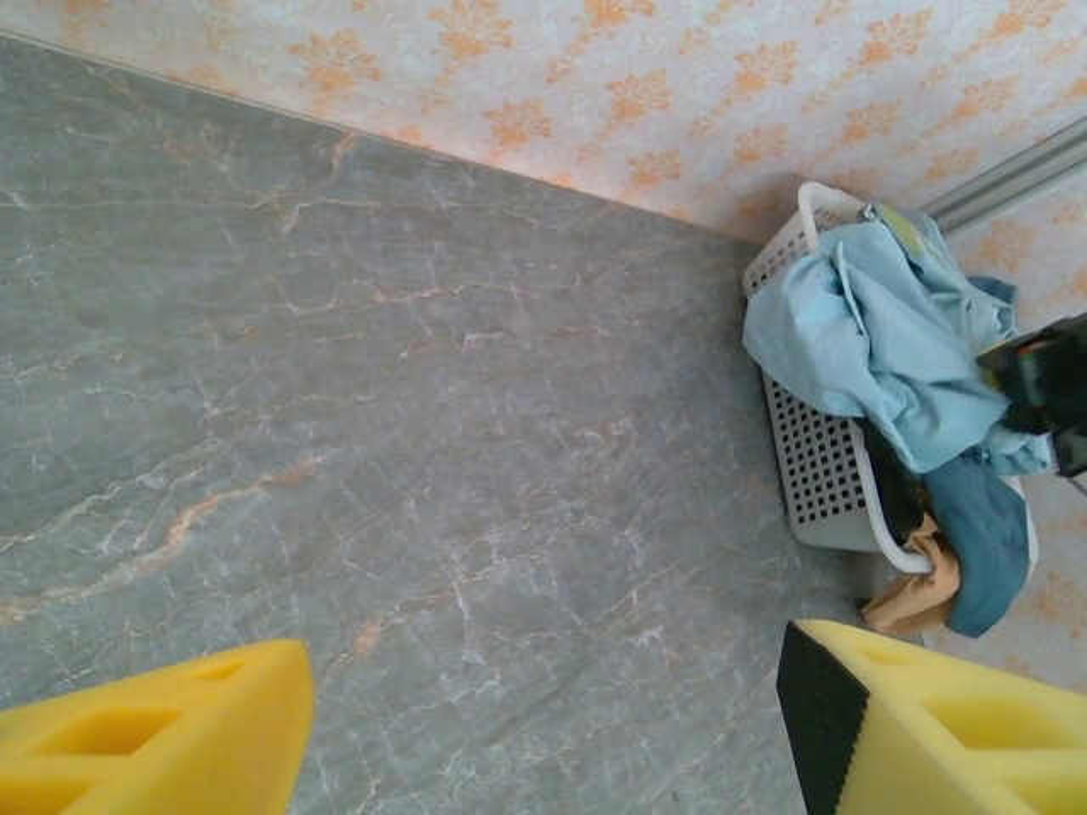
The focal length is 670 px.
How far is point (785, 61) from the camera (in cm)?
49.6
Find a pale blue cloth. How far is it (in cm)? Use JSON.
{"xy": [873, 330], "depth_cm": 51.5}
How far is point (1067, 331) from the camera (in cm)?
42.5
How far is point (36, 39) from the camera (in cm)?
37.5
